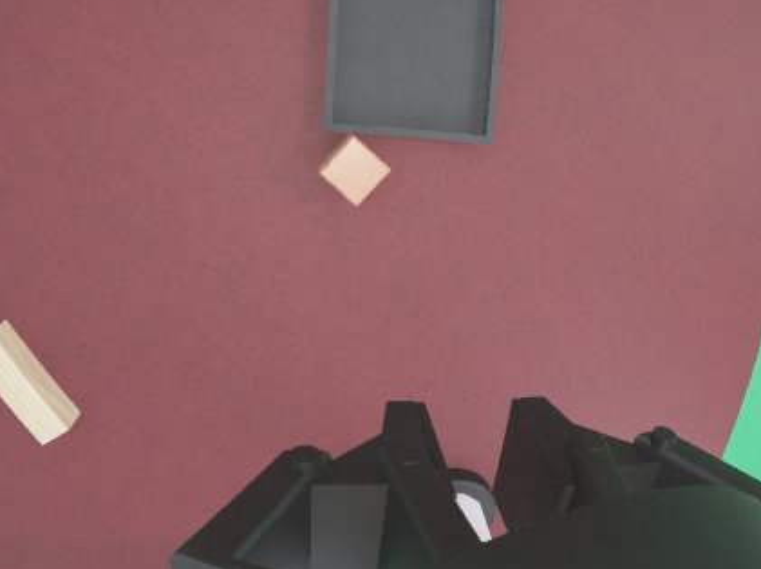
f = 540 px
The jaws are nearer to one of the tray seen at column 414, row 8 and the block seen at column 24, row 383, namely the tray.
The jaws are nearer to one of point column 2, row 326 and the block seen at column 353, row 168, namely the block seen at column 353, row 168.
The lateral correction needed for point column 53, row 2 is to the left.
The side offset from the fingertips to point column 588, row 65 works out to 160 millimetres right.
